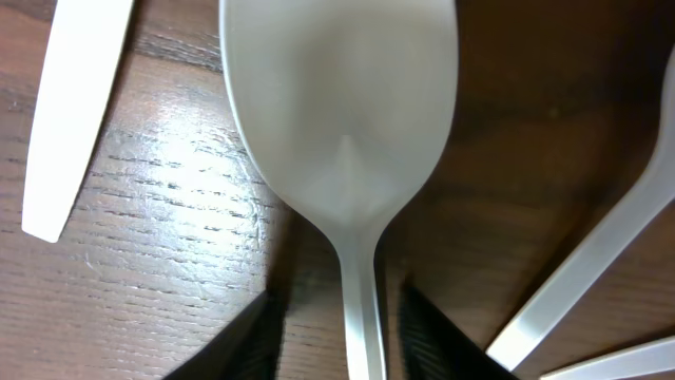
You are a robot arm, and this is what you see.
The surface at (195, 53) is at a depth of 6.3 cm.
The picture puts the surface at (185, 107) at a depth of 6.8 cm.
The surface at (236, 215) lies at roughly 8.1 cm from the camera.
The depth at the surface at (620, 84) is 6.5 cm.
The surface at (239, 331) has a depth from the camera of 6.7 cm.
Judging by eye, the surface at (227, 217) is 8.1 cm from the camera.
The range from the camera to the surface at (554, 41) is 6.2 cm.
